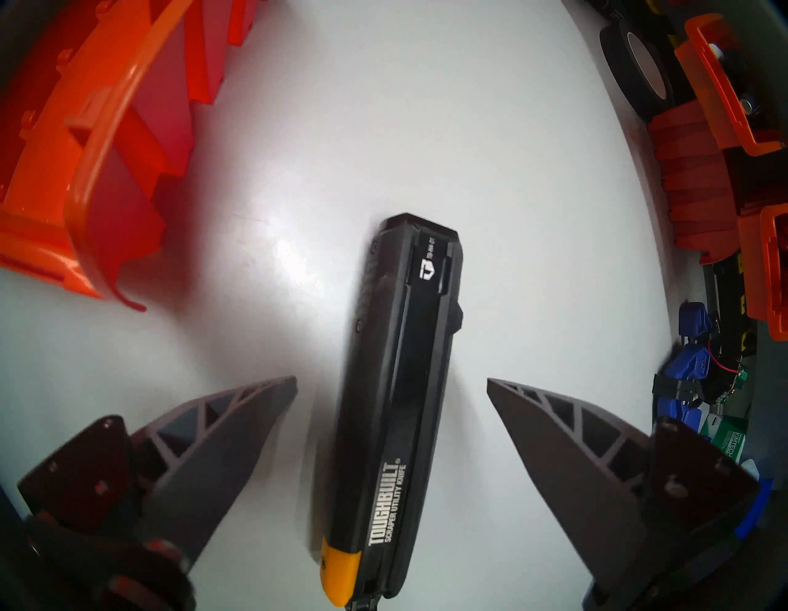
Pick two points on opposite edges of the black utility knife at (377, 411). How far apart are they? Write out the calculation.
True size: about 3.9 cm
Endpoints: (339, 404), (439, 424)
Size in the image = sqrt((439 - 339)^2 + (424 - 404)^2) = 102 px
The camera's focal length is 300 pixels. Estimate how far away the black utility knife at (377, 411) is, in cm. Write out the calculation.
Depth = focal length * true size / size in the image = 300 * 3.9 / 102 = 11.5 cm
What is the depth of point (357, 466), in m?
0.103
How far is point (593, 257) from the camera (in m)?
0.195
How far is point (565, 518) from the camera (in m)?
0.067
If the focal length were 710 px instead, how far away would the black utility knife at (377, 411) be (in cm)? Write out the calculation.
Depth = focal length * true size / size in the image = 710 * 3.9 / 102 = 27.1 cm
